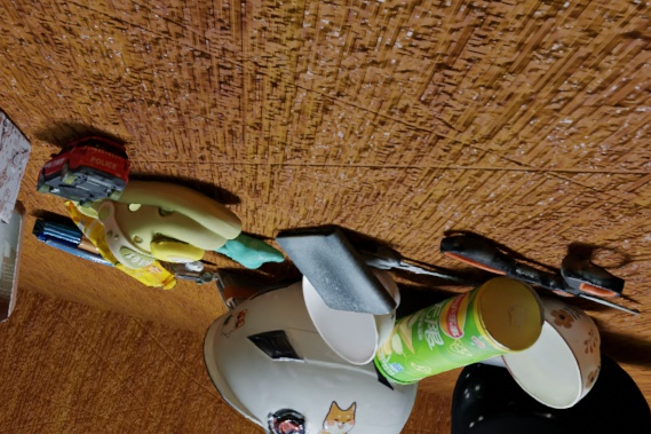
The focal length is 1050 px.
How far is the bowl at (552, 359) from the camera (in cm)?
102.5
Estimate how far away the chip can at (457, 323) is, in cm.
104.8
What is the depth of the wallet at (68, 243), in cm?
139.0
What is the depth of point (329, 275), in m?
0.995
